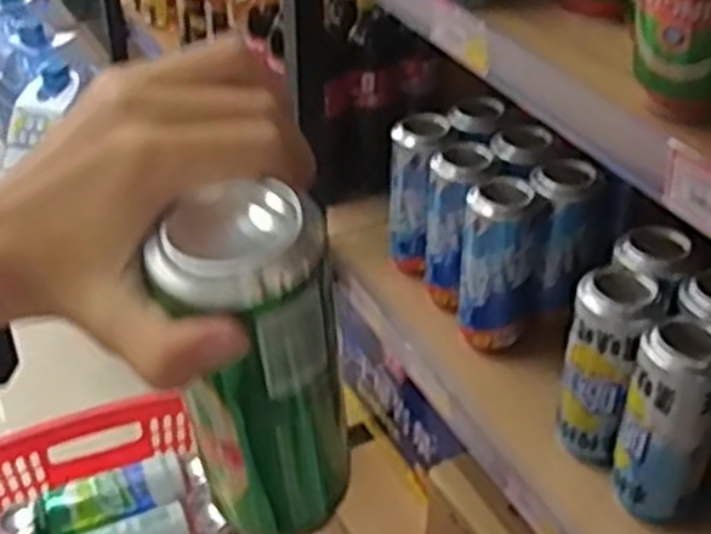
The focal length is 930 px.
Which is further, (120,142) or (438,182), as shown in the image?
(438,182)

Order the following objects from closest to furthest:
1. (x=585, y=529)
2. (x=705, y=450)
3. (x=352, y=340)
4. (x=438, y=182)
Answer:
(x=705, y=450) → (x=585, y=529) → (x=438, y=182) → (x=352, y=340)

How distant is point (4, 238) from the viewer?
34.8 cm

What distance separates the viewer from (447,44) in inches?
26.02

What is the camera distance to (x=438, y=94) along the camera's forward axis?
1.052 meters

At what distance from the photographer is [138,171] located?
1.048 ft

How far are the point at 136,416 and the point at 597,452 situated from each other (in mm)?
559

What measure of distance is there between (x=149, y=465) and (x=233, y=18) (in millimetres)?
531

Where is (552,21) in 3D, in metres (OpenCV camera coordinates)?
(0.139, -0.174, 0.657)

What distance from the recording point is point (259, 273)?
30.8 cm

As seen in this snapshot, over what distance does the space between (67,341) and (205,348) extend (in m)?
1.175

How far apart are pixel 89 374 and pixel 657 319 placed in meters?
0.983

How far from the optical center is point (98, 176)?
323 millimetres

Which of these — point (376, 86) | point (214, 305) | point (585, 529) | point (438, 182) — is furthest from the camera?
point (376, 86)

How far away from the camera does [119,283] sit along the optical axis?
0.325 m

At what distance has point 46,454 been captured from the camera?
1.055 m

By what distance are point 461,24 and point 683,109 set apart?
0.175 meters

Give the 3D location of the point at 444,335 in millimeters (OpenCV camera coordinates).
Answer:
(86, 66, 908)

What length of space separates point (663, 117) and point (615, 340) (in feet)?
0.686

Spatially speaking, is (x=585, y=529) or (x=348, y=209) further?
(x=348, y=209)

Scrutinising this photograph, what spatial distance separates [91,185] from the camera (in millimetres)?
325

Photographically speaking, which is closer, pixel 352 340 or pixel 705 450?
pixel 705 450

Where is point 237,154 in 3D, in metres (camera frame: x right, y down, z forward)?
(-0.043, -0.041, 0.335)
